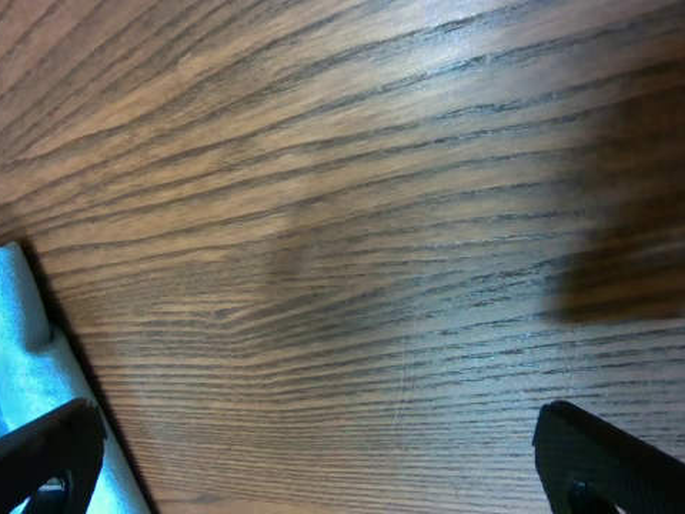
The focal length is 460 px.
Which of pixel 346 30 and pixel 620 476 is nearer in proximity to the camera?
pixel 620 476

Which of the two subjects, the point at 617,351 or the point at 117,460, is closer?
the point at 617,351

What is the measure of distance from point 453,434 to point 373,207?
73mm

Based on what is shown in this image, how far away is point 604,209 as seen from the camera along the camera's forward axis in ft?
0.326

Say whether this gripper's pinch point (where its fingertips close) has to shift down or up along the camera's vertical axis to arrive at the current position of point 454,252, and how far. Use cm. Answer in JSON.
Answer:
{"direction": "up", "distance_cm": 3.6}

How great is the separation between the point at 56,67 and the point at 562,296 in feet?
0.516

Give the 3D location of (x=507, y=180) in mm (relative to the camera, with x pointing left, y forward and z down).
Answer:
(-36, 104, -17)

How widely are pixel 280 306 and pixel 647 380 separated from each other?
9.7 cm

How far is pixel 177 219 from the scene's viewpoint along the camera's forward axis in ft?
0.475

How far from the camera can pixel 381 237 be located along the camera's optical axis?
121 mm

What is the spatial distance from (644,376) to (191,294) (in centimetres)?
13.1

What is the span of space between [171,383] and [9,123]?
0.113m

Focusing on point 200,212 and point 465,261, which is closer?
point 465,261

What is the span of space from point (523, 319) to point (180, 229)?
104 millimetres

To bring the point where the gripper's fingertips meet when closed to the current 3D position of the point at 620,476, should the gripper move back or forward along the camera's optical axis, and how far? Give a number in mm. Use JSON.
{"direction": "back", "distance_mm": 23}

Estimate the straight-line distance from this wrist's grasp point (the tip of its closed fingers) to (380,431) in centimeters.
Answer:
6.2

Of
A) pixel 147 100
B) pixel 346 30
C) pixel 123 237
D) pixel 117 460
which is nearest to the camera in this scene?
pixel 346 30

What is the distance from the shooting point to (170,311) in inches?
6.50

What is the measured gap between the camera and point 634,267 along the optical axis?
10.2 centimetres

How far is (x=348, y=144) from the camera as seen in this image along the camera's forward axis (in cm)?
11.4

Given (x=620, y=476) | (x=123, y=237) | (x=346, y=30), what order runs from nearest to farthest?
(x=620, y=476) < (x=346, y=30) < (x=123, y=237)

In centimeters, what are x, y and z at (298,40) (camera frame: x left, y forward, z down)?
(1.0, 10.7, -5.1)

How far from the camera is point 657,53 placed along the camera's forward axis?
0.281 feet

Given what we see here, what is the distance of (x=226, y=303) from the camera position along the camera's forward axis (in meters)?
0.152

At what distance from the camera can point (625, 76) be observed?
0.088 meters

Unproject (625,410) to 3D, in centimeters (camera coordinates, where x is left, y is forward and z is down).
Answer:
(-6.9, 11.7, 3.8)

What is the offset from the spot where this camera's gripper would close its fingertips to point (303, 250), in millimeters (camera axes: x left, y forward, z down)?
(6, 37, -36)
